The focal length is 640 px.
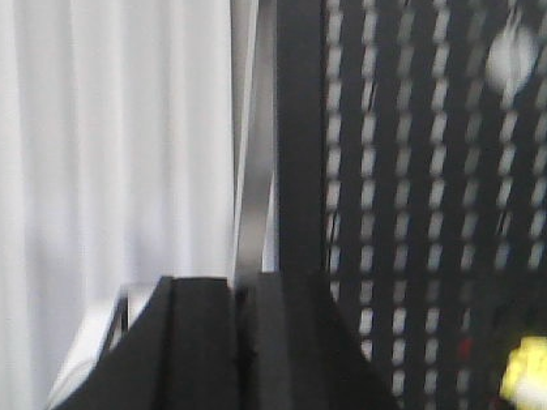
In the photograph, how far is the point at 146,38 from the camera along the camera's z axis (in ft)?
3.08

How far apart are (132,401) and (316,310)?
0.111 ft

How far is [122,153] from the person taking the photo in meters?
0.97

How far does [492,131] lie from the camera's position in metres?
0.30

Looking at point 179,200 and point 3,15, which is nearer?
point 3,15

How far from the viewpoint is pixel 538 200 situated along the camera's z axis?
0.31m

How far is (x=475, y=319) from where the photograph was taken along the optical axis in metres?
0.32

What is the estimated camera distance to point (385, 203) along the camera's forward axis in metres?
0.31

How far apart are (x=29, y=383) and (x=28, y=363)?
0.101 ft

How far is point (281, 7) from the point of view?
11.28 inches

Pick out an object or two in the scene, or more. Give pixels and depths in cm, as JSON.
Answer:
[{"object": "yellow switch", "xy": [543, 380], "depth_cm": 31.4}, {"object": "white curtain", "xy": [34, 129], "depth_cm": 92.8}]

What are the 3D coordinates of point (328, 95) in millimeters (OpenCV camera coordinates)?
(25, -50, 296)

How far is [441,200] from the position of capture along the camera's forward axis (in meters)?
0.31

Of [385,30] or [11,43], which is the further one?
[11,43]

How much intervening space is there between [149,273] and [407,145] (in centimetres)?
77.1

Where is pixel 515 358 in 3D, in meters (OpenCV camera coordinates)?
(0.115, 0.073, 0.323)

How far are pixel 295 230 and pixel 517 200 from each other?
10.5 centimetres
